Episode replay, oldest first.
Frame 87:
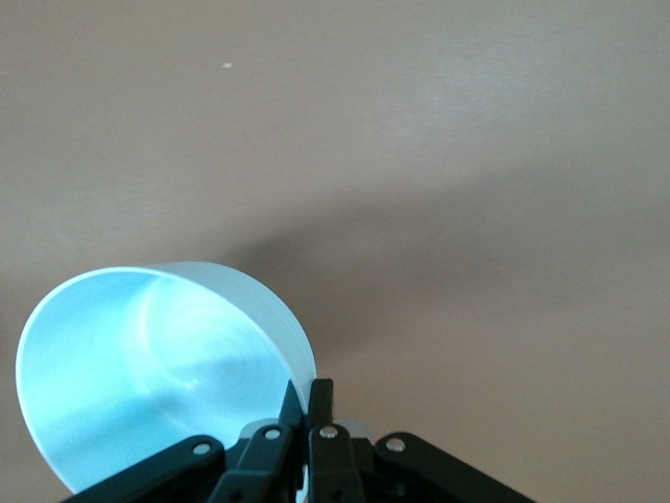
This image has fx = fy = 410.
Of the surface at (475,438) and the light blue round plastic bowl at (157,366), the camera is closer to the light blue round plastic bowl at (157,366).
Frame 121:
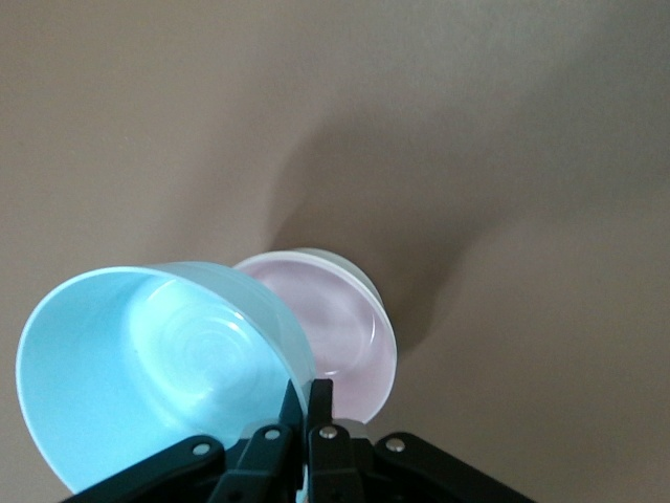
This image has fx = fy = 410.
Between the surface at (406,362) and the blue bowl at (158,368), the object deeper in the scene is the surface at (406,362).
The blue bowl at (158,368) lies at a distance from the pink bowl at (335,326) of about 106 millimetres.
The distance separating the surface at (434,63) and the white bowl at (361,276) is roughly 128 millimetres.
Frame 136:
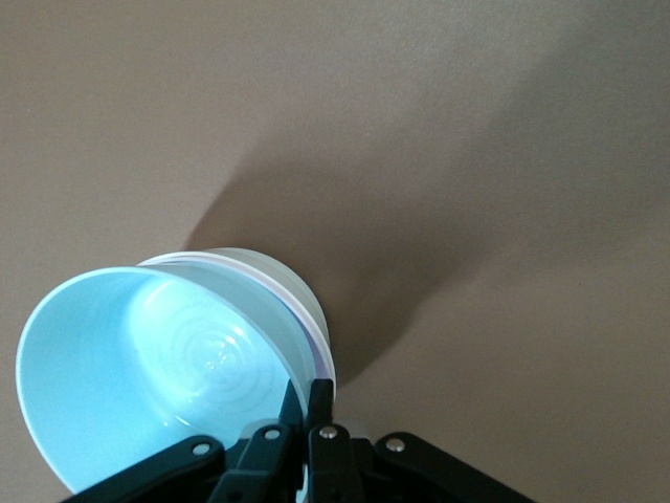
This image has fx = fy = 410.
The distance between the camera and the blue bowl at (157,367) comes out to 205 millimetres.
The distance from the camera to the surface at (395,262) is 204 millimetres.
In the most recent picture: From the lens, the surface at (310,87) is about 186 millimetres away.
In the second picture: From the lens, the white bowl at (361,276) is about 254 millimetres away.
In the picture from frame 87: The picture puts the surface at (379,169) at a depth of 330 millimetres.
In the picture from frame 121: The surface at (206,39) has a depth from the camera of 241 millimetres.
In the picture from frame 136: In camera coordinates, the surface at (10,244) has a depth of 237 millimetres.
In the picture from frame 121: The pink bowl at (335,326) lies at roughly 259 millimetres from the camera.
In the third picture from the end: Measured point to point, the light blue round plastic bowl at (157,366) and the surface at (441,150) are 249 millimetres apart.
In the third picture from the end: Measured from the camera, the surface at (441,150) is 319 millimetres away.
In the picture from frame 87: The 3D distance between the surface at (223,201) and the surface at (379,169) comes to 138 millimetres.
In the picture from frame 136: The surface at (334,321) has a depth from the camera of 218 millimetres.
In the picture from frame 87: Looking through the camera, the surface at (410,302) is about 351 millimetres away.
